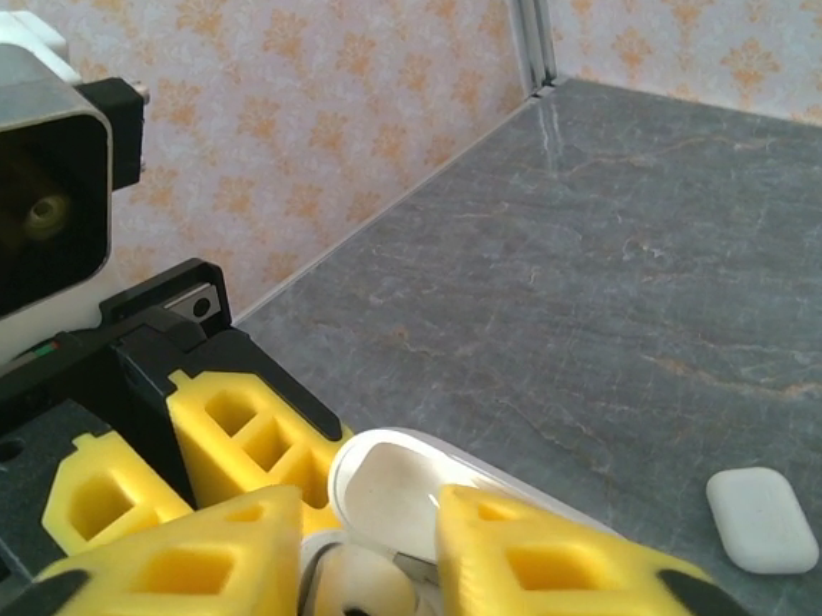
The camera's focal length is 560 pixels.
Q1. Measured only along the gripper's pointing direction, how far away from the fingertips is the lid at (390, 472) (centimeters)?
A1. 0.7

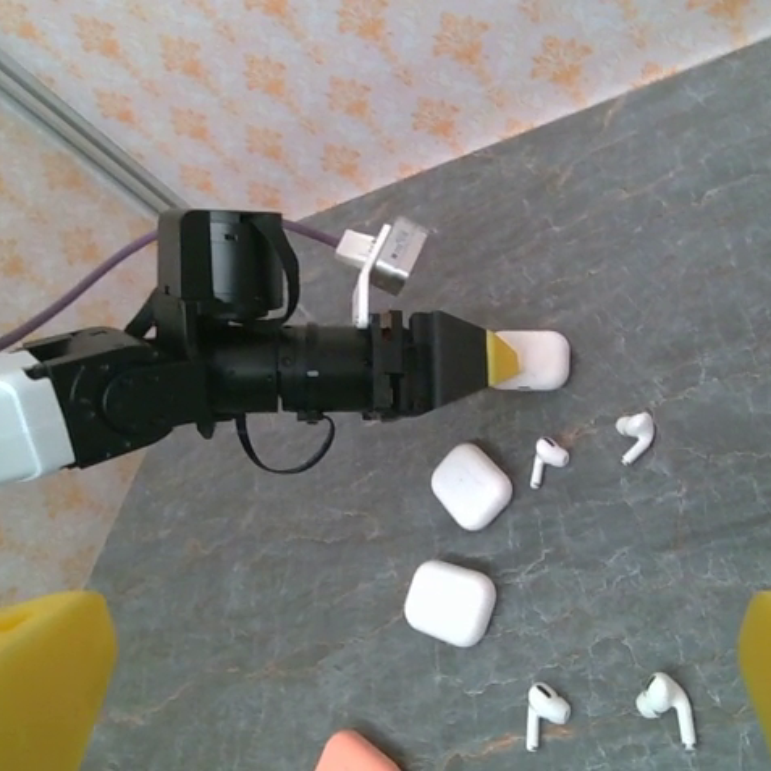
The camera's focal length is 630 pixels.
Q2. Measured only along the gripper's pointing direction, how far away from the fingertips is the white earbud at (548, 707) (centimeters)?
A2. 15.0

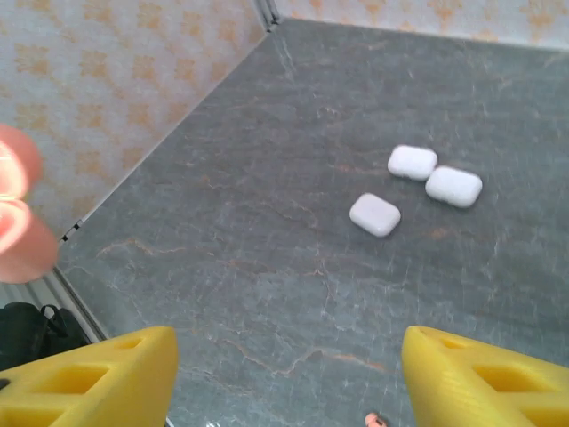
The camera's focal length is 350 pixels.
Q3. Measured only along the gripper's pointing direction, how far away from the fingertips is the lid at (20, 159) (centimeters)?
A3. 2.4

